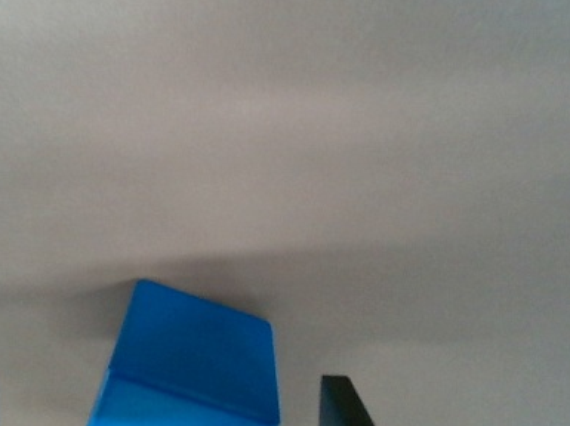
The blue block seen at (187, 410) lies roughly 2 centimetres from the fingertips.
